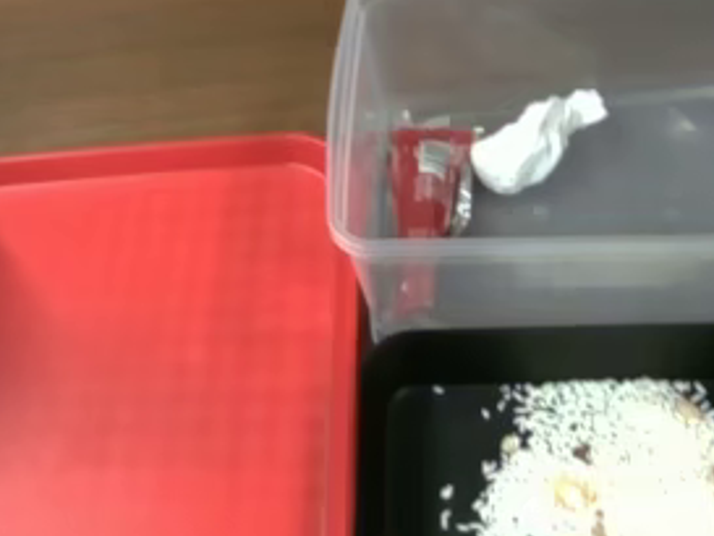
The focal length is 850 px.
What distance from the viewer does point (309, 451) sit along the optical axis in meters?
0.418

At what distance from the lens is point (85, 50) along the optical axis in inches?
24.24

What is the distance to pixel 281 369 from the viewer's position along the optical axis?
1.463 feet

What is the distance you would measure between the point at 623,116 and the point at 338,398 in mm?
238

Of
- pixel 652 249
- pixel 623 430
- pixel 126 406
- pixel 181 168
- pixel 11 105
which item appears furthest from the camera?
pixel 11 105

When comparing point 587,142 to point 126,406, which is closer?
point 126,406

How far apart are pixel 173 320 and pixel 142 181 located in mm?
109

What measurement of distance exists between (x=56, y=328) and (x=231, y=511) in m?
0.158

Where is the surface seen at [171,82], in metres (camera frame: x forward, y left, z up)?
(0.585, 0.128, 0.127)

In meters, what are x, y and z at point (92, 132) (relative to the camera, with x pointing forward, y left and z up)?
(0.568, 0.178, 0.091)

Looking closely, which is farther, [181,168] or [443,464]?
[181,168]

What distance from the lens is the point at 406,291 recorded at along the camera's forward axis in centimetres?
38.6

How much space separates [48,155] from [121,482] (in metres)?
0.228

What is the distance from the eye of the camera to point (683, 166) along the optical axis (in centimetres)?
48.0

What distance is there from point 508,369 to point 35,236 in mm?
300

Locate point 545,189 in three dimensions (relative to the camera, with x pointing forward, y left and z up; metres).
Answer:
(0.483, -0.105, 0.043)

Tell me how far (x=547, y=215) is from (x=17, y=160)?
332 mm

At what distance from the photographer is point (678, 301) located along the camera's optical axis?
14.65 inches

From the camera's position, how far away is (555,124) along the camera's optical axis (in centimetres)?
47.6

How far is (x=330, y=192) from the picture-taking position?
0.370m

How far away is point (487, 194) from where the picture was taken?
486 mm

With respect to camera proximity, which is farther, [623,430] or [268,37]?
[268,37]

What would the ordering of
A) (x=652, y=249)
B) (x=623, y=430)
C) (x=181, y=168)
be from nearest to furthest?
(x=652, y=249)
(x=623, y=430)
(x=181, y=168)
